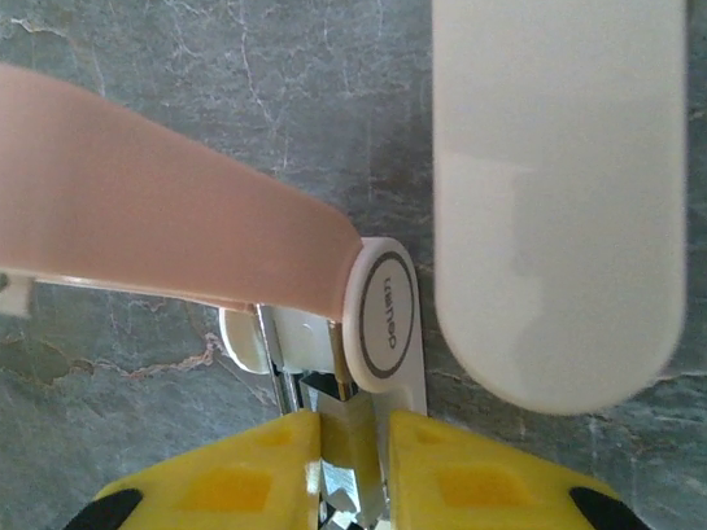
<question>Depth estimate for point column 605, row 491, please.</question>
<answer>0.064 m</answer>
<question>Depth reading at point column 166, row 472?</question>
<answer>0.069 m</answer>
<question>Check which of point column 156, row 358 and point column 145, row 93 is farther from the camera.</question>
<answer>point column 156, row 358</answer>
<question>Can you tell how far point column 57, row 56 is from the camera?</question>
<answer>0.130 m</answer>
